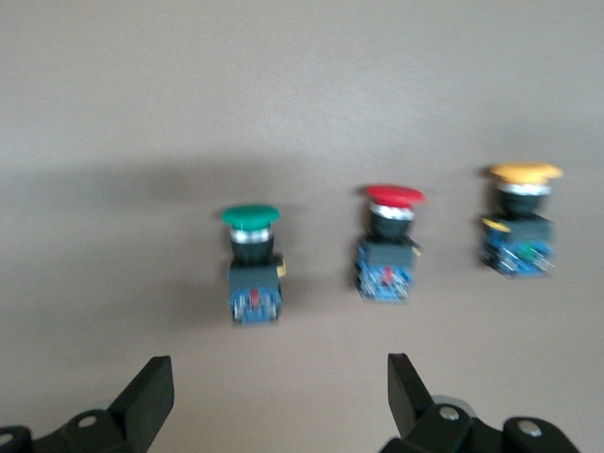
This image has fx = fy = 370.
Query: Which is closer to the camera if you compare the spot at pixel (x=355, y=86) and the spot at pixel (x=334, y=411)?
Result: Looks like the spot at pixel (x=355, y=86).
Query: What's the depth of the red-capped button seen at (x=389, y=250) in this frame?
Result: The camera is 24.5 centimeters from the red-capped button seen at (x=389, y=250).
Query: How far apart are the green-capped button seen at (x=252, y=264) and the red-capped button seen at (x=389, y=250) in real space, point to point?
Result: Around 9.2 centimeters.
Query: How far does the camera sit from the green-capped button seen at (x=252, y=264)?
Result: 24.7 centimeters, roughly.
